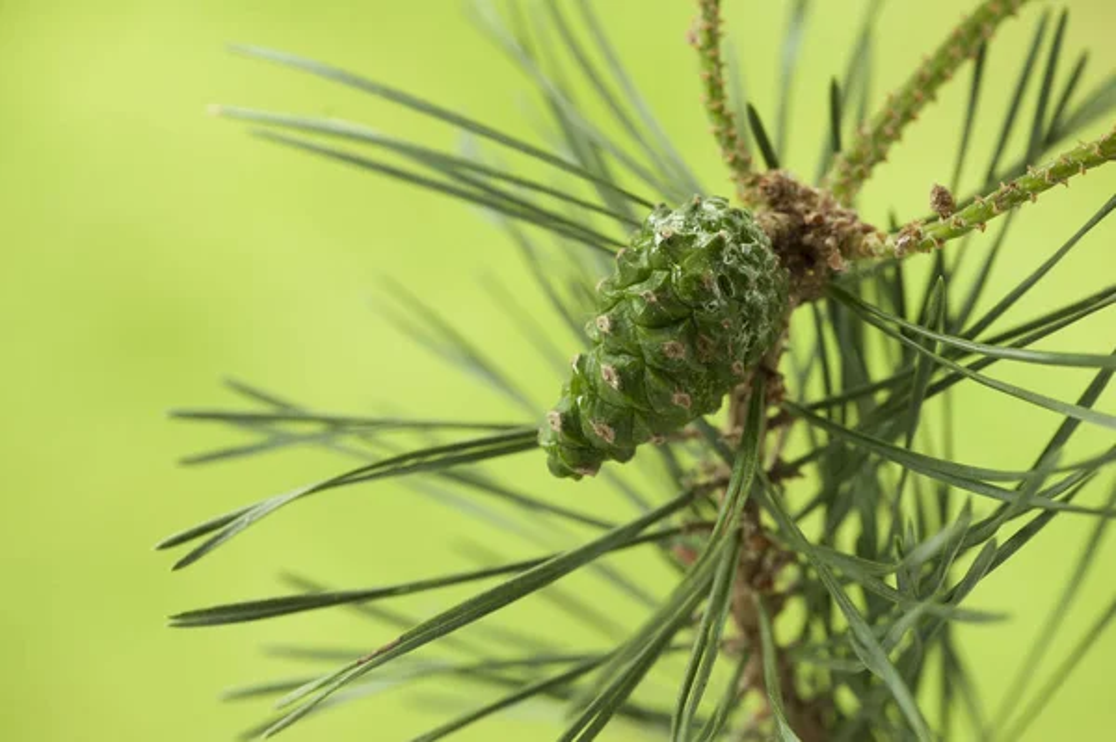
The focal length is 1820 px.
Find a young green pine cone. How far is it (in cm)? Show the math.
Pixel: (666, 335)
Edge pixels: (562, 473), (752, 220)
Size in the image = sqrt((752 - 562)^2 + (473 - 220)^2) = 316 px
Real size ≈ 3.3 cm
Depth = focal length * real size / size in the image = 1820 * 3.3 / 316 = 19.0 cm
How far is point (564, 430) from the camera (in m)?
0.196
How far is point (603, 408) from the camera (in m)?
0.193
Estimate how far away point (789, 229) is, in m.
0.205
